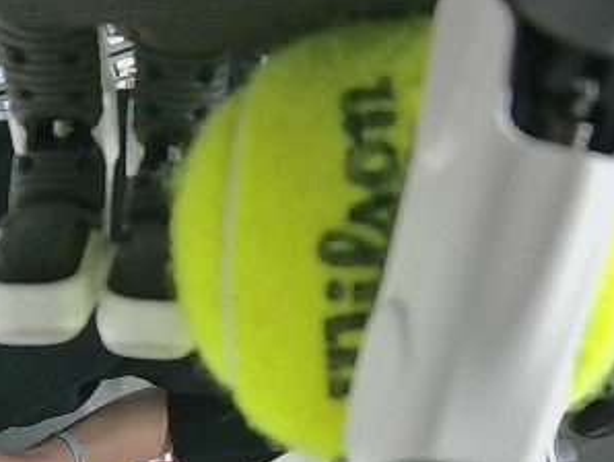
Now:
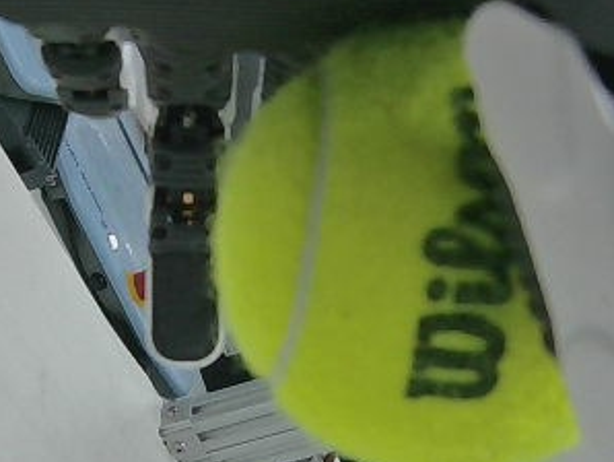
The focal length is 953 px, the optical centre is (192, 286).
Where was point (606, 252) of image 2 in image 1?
moved
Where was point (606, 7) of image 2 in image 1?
on the gripper
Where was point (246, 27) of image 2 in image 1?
on the gripper
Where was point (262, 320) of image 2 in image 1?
moved
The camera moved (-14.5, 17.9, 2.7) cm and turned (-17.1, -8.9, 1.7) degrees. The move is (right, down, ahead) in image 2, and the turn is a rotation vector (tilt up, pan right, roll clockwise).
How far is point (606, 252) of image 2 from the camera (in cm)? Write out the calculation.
Match in image 1: it moved, so can't triangulate
Depth by eye ≈ 7.5 cm
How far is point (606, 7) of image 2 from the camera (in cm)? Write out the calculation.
Match in image 1: it moves with the camera, so can't triangulate
Depth by eye ≈ 6.7 cm
